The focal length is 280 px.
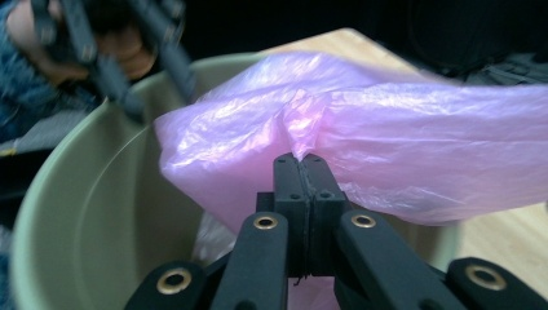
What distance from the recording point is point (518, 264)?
0.30m

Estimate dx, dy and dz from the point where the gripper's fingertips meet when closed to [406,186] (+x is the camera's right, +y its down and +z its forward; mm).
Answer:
(58, 9, 29)

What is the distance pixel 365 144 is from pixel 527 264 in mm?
308

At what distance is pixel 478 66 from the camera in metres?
1.64

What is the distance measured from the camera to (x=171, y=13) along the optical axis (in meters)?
0.20

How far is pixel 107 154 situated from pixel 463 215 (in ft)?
0.71

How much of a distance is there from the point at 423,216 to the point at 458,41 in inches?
66.75

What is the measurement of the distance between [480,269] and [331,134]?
0.302 ft

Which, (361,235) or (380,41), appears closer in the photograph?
(361,235)

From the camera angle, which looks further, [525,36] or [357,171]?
[525,36]

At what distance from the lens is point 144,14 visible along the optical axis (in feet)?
0.62

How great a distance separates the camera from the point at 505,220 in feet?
1.11

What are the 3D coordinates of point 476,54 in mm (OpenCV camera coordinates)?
(1113, -549, 1529)

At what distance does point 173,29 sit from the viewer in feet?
0.63

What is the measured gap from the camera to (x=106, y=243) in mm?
179

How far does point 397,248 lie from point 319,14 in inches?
62.89

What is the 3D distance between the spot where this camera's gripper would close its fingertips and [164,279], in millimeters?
67

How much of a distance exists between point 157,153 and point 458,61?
1.77 meters

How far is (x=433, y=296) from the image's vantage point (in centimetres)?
4.8

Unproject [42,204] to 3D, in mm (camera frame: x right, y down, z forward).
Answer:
(-115, 25, 138)

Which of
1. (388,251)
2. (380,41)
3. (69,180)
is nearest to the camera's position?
(388,251)

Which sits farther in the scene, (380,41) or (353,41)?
(380,41)

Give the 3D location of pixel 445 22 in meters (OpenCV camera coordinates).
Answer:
(0.869, -0.670, 1.409)

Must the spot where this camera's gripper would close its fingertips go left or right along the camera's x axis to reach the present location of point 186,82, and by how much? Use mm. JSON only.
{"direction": "left", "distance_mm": 64}

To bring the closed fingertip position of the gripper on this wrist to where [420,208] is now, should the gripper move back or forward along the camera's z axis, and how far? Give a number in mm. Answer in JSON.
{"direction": "forward", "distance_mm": 29}

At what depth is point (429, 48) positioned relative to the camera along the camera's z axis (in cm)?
152.7

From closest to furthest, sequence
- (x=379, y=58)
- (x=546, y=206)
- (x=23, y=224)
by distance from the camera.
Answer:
(x=23, y=224), (x=546, y=206), (x=379, y=58)
